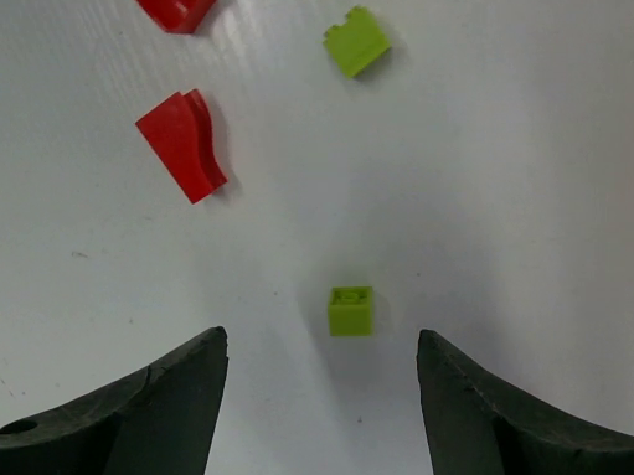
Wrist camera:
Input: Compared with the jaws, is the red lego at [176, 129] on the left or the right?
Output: Left, no doubt.
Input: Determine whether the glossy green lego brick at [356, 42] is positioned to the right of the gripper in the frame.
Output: yes
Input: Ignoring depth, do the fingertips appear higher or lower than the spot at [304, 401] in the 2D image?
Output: In the 2D image, the fingertips appear higher than the spot at [304, 401].
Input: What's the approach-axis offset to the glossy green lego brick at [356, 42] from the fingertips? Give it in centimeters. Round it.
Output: Close to 6 centimeters.
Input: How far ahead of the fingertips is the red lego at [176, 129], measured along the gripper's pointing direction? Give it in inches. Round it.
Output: Close to 2 inches.
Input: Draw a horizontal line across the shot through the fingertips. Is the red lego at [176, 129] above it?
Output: Yes.
